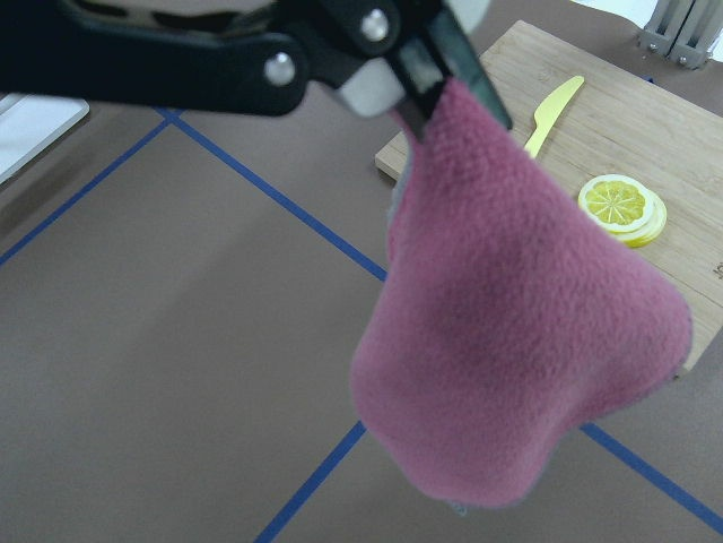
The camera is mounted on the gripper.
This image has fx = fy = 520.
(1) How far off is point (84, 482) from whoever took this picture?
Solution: From the lens, point (84, 482) is about 43.0 centimeters away.
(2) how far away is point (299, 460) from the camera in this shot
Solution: Point (299, 460) appears at a camera distance of 41.6 centimeters.
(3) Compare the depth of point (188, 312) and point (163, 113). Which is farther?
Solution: Of point (188, 312) and point (163, 113), the more distant from the viewpoint is point (163, 113).
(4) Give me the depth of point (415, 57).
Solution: Point (415, 57) appears at a camera distance of 11.6 centimeters.
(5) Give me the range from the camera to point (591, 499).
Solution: Point (591, 499) lies at roughly 37.9 centimeters from the camera.
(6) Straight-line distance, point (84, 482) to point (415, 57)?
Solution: As the crow flies, point (84, 482) to point (415, 57) is 45.4 centimeters.
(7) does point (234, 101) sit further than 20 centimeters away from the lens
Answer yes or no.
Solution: No
